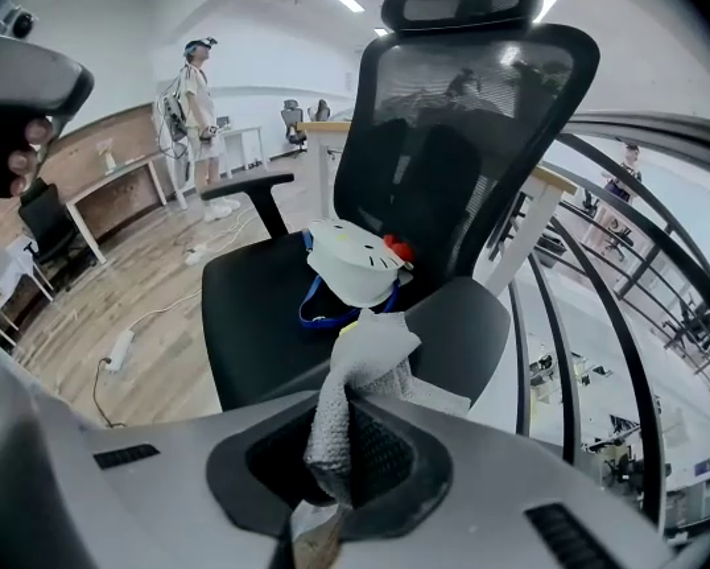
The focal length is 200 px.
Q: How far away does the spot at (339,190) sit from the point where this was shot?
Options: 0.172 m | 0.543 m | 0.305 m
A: 0.543 m
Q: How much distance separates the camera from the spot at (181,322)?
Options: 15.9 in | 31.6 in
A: 31.6 in
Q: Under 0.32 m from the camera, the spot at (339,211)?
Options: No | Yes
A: No
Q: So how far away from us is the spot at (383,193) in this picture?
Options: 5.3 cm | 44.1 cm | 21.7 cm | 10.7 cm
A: 44.1 cm
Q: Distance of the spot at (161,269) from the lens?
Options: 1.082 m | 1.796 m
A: 1.082 m
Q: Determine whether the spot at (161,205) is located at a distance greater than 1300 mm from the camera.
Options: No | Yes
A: Yes
